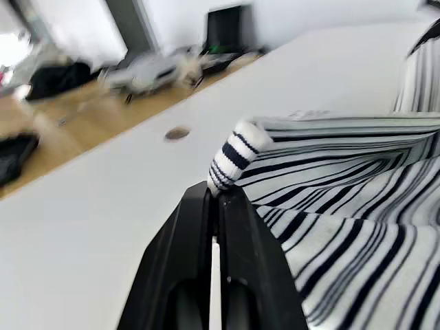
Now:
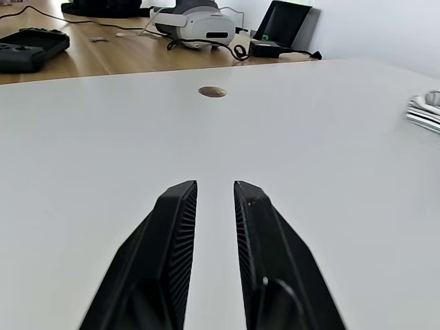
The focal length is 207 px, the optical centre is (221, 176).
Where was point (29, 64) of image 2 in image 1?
[8, 176]
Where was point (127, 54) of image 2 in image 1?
[93, 125]
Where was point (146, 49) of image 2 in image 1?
[108, 111]
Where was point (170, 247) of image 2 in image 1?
on the gripper
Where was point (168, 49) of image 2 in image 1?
[128, 103]
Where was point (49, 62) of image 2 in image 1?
[25, 164]
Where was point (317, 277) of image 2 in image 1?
on the gripper
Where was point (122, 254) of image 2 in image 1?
on the gripper
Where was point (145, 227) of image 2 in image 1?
on the gripper
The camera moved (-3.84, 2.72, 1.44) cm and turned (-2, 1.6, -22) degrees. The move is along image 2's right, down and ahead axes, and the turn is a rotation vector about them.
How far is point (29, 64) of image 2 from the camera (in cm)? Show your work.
In image 1: (8, 176)
Lens distortion: small
With the camera's turn undone = (8, 176) rotated by (2, -1.6, 22) degrees = (12, 85)
Disparity in y = 85 - 64 = 21 px
Pixels from centre = 85 - 176 = -91 px
Depth = (focal length × move down - pixels from centre × move ahead) / disparity = (207 × 2.72 - (-91) × 1.44) / 21 = (563.04 - (-131.04)) / 21 = 694.08 / 21 = 33.1 cm
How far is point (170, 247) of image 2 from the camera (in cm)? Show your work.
In image 1: it moves with the camera, so can't triangulate
Depth ≈ 5.8 cm
